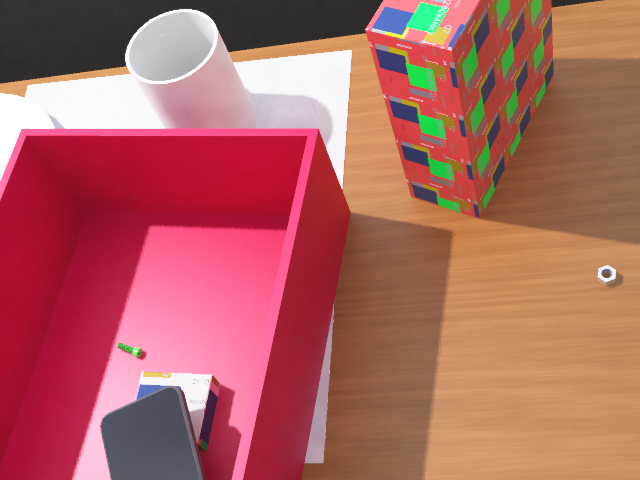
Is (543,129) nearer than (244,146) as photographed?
No

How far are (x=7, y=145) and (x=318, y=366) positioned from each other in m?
0.426

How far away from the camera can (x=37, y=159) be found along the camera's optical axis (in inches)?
30.57

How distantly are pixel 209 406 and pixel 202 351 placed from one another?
5.7 centimetres

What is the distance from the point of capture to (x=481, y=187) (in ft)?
2.405

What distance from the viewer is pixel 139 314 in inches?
30.89

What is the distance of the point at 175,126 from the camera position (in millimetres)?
816

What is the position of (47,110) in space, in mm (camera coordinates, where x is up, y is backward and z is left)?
(134, -942, 281)

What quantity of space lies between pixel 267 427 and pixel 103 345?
231 mm

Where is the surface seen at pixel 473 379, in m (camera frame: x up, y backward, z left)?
(-0.105, -0.689, -0.116)

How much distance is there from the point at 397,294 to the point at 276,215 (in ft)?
0.447

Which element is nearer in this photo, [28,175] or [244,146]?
[244,146]

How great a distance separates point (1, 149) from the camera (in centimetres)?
92.4

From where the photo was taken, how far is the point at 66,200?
82.1cm

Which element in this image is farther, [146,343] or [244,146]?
[146,343]

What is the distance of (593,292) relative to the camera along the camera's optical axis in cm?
70.2

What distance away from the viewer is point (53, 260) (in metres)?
0.805
